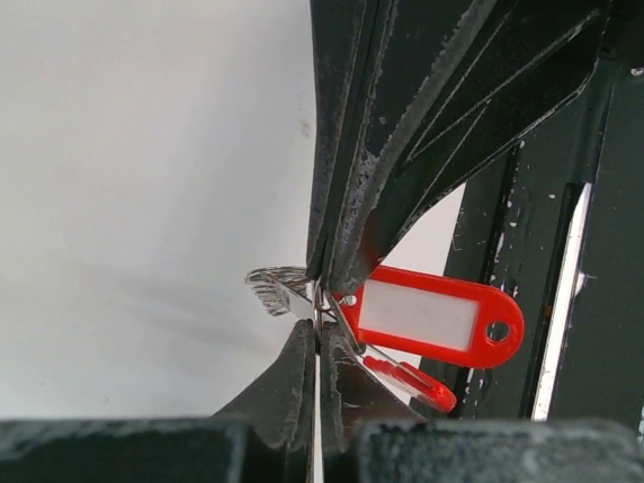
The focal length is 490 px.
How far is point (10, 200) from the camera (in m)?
0.45
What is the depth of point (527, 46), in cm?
9.4
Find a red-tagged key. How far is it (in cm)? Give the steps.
Pixel: (422, 314)
Opposite edges: (425, 356), (440, 277)
Span in pixels = sqrt((440 - 425)^2 + (356 - 277)^2) = 80 px
Physical span: about 2.1 cm
Distance = focal length * physical span / span in pixels = 490 * 2.1 / 80 = 12.9 cm
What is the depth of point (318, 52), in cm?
9.0
